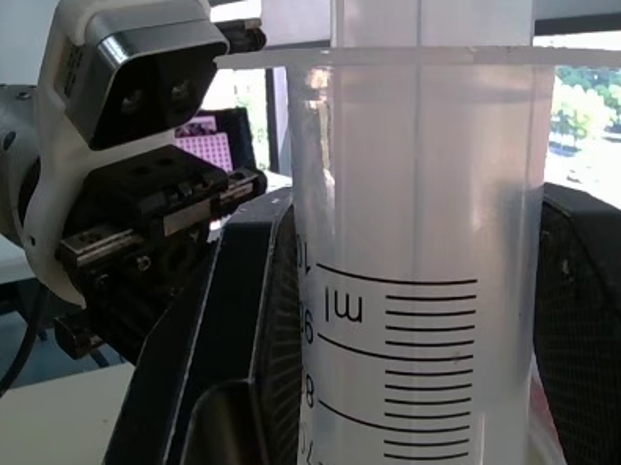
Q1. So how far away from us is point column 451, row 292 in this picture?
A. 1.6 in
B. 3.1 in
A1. B.

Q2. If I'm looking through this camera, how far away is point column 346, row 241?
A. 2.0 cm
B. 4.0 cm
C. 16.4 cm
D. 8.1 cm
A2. D.

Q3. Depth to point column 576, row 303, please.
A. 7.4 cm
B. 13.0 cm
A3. A.

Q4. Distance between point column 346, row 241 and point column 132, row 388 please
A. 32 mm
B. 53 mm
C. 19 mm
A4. A.

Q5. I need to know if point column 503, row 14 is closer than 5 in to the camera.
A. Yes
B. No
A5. A.

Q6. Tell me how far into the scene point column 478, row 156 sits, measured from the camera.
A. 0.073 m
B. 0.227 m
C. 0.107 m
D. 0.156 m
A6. A.

